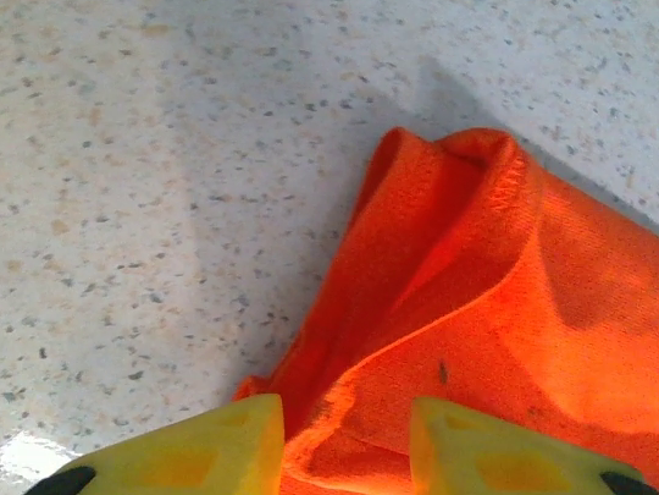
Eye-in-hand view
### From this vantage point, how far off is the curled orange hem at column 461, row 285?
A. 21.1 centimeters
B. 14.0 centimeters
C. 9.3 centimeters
B. 14.0 centimeters

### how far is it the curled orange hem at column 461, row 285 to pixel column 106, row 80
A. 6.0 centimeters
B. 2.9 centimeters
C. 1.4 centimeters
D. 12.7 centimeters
D. 12.7 centimeters

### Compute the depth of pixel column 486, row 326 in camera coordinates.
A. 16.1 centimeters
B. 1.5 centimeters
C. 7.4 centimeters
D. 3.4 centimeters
A. 16.1 centimeters

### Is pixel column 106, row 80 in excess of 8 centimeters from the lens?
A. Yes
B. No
A. Yes

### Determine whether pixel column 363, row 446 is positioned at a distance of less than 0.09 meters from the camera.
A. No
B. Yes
A. No

